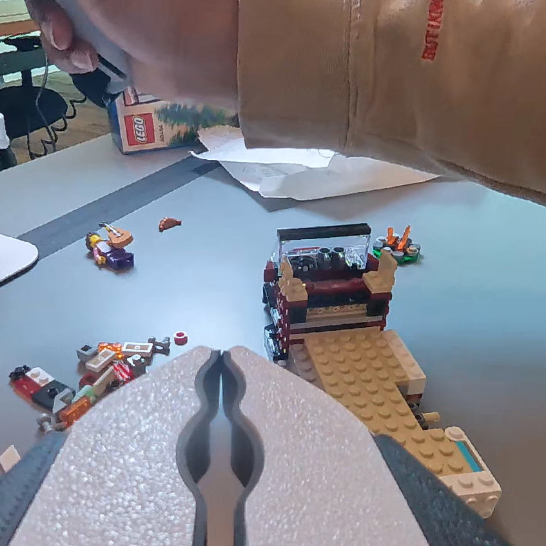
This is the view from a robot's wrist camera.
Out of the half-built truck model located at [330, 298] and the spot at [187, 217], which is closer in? half-built truck model located at [330, 298]
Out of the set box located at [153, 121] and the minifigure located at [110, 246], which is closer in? minifigure
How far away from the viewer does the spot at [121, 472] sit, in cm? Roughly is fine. 8
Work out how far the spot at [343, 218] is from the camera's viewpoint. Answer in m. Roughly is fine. 0.45
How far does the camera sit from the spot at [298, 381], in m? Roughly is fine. 0.11
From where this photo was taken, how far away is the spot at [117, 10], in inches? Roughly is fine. 11
